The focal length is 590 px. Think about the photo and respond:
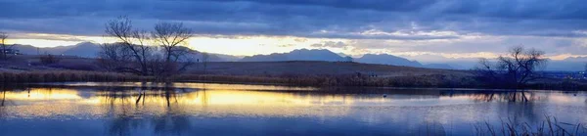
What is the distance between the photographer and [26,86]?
34.2m

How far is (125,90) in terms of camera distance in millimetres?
33125

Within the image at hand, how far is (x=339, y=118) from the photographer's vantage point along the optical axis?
1984 centimetres

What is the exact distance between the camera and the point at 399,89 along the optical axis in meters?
42.6

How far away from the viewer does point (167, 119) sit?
718 inches

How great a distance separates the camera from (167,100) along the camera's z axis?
87.4ft

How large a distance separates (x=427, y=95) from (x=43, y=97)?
2183cm

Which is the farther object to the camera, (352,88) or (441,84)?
(441,84)

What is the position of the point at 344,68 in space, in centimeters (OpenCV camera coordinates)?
(663, 13, 7556)

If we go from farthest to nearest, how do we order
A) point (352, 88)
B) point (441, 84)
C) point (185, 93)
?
point (441, 84) → point (352, 88) → point (185, 93)

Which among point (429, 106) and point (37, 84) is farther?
point (37, 84)

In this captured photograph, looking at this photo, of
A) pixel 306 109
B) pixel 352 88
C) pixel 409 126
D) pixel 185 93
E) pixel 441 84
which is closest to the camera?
pixel 409 126

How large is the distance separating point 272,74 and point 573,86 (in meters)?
28.2

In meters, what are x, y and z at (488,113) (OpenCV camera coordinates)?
(7.84, 1.85, 23.52)

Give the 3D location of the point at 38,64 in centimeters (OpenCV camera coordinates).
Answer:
(-2973, -46, 6825)

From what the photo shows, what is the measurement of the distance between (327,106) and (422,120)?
566 centimetres

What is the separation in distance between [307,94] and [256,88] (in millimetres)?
6372

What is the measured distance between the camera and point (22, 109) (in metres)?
19.9

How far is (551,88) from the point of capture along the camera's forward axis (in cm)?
5047

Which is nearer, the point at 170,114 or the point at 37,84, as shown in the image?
the point at 170,114

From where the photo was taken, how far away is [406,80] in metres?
49.0

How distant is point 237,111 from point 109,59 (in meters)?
43.5

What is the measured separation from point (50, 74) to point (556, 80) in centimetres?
4652
